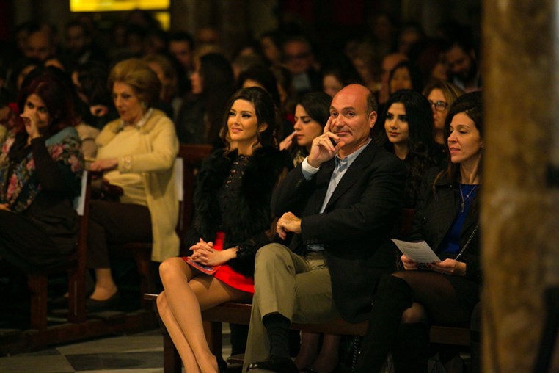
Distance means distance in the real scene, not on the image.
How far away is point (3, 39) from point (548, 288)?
27544mm

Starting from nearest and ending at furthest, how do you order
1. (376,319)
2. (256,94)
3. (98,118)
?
(376,319) → (256,94) → (98,118)

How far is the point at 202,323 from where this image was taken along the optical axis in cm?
997

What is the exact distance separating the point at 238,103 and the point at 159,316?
1.27 meters

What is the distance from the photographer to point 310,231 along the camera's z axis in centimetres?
976

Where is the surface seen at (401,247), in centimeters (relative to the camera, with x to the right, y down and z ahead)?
(51, 25, 936)

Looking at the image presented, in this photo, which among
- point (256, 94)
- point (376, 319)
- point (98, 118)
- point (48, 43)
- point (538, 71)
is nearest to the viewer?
point (538, 71)

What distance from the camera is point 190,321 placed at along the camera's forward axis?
9.90m

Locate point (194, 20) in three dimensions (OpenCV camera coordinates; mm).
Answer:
(-977, -1908, 26062)

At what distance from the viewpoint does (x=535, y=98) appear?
525 cm

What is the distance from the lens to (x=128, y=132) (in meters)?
14.0

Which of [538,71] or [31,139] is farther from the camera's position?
[31,139]

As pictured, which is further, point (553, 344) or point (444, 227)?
point (444, 227)

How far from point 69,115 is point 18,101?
0.31 m

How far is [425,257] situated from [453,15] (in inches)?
993

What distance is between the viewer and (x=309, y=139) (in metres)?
11.5

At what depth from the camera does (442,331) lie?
939cm

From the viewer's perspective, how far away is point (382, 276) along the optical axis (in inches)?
374

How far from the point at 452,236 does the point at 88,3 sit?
86.5 feet

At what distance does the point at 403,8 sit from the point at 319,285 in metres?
27.7

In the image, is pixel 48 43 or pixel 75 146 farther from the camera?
pixel 48 43

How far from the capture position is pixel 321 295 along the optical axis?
9.78 metres

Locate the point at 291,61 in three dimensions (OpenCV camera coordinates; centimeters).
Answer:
(10, -106, 1914)
